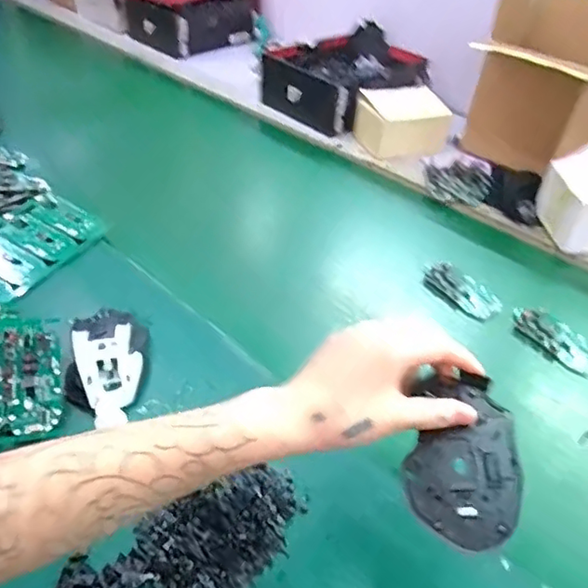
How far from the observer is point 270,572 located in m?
0.419

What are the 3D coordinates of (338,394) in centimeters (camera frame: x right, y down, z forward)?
(2.8, 6.3, 36.5)

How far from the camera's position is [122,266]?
0.747m

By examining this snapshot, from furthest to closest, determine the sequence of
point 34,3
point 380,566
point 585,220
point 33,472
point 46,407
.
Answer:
point 34,3 → point 585,220 → point 46,407 → point 380,566 → point 33,472

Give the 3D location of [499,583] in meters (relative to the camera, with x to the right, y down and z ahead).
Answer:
(0.148, 0.209, 0.417)

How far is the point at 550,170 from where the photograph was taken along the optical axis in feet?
2.458

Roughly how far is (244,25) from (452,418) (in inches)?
45.31

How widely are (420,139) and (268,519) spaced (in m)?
0.639

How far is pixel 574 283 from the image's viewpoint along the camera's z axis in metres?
0.723

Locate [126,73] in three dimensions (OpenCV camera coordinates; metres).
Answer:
(-0.358, -0.474, 1.242)

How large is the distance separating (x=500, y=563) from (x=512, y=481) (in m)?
0.094

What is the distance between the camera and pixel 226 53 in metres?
1.314

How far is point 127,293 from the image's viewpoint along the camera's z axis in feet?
2.463

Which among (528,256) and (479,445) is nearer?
(479,445)

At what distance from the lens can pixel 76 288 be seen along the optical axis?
0.693 m

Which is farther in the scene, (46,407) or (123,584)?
(46,407)

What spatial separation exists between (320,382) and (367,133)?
0.641m

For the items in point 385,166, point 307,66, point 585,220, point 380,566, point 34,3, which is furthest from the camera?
point 34,3

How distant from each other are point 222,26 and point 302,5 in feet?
0.858

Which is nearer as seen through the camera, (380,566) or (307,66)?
(380,566)

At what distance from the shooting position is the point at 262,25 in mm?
1287

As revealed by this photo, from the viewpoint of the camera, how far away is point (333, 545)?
0.439 m

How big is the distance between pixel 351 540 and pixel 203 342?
0.433 meters
